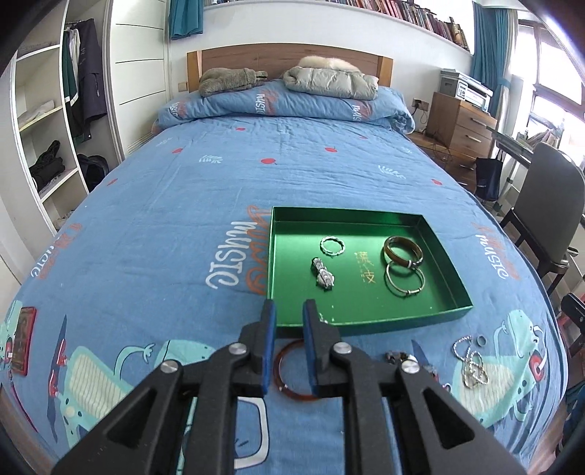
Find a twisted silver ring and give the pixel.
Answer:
(331, 246)

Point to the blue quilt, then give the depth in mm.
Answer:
[182,205], 444 mm

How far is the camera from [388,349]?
0.24m

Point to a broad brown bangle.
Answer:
(403, 253)

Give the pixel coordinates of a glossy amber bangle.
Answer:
(289, 369)

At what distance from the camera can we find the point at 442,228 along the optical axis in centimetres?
42.7

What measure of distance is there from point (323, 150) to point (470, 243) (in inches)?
21.47

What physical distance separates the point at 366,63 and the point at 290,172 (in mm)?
1436

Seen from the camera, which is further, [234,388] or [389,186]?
[389,186]

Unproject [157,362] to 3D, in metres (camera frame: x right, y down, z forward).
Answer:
(-0.164, 0.144, 0.215)

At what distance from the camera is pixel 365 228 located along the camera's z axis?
0.40 m

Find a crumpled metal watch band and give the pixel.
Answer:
(322, 274)

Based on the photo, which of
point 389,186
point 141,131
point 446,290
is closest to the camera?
point 446,290

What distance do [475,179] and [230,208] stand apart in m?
2.05

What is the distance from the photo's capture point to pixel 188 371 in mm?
68

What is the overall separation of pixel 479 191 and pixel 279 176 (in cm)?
168.9

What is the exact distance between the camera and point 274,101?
1.05m

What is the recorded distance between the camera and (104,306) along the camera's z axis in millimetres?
258

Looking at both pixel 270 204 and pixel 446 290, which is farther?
pixel 270 204

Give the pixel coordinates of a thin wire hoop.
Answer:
(404, 281)

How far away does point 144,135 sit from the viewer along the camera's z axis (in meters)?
1.21

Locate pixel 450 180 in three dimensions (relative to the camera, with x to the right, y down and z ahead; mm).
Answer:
(615, -251, 672)

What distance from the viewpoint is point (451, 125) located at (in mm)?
1195
